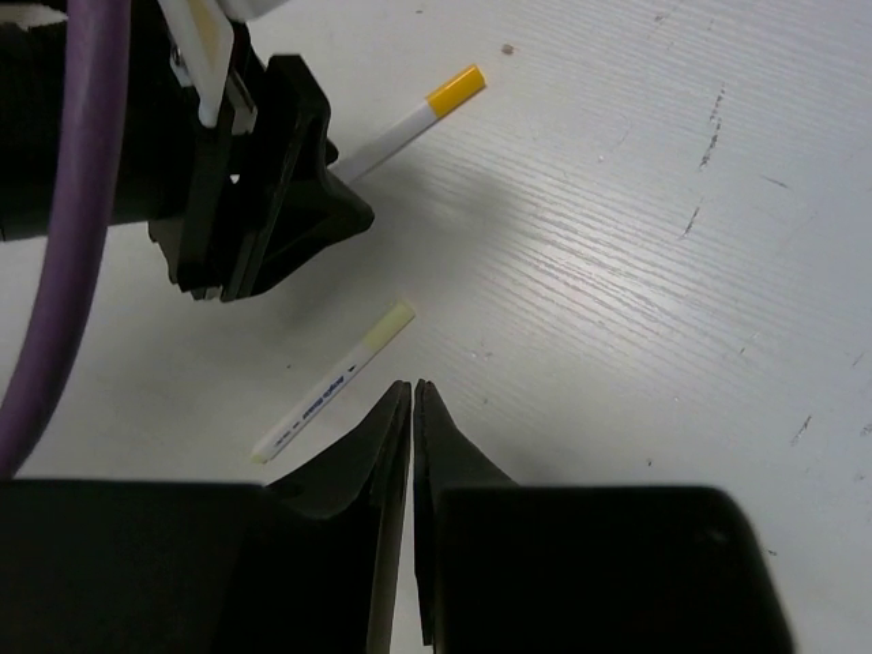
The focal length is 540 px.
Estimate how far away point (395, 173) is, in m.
0.286
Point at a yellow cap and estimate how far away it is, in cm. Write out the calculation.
Position in the image: (465, 85)
Endpoints: (432, 108), (482, 74)
Span in pixels = √((482 - 432)² + (108 - 74)²) = 60 px
True span ≈ 3.0 cm
Depth = focal length × true span / span in pixels = 540 × 3.0 / 60 = 27.0 cm
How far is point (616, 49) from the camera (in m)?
0.259
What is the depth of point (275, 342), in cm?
30.2
